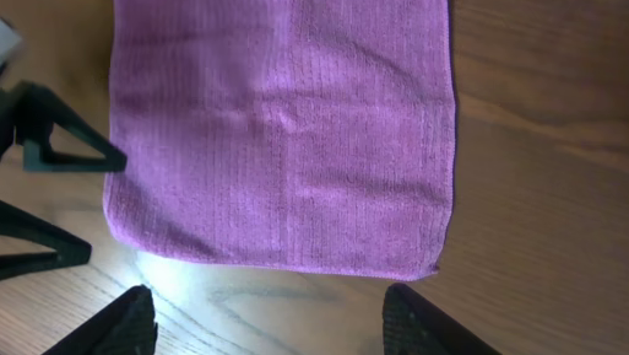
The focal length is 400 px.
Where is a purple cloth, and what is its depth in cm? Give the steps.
Position in the image: (282, 80)
Edge pixels: (111, 100), (454, 116)
Apparent size = √((454 − 111)² + (116 − 100)²) = 343 px
True size ≈ 30.8 cm
Depth = focal length × true size / apparent size = 400 × 30.8 / 343 = 35.9 cm
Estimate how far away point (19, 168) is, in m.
0.404
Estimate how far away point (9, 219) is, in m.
0.201
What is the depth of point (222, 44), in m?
0.361
